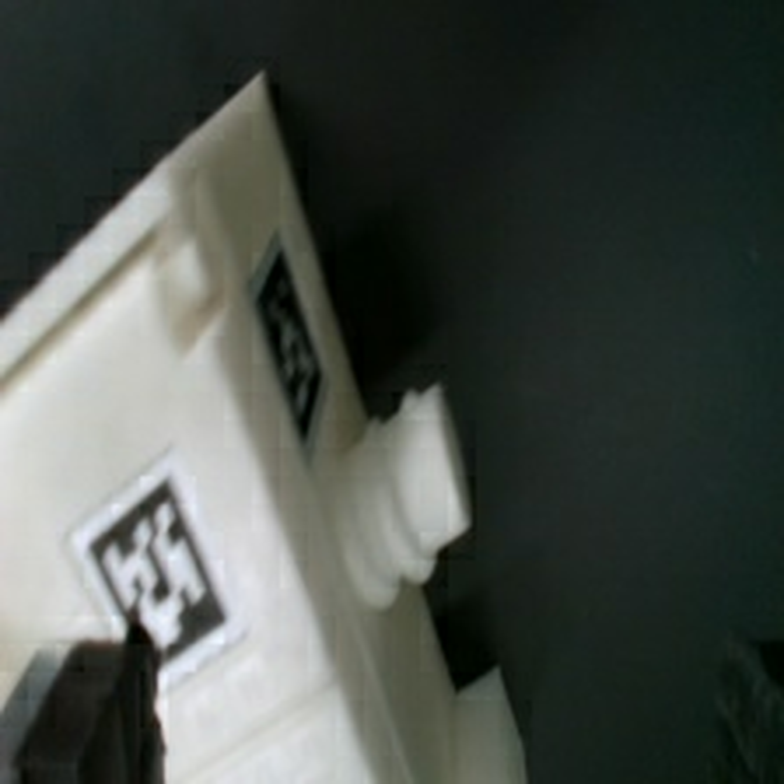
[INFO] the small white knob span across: 2.8 centimetres.
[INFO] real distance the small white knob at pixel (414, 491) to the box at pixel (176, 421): 4.9 centimetres.
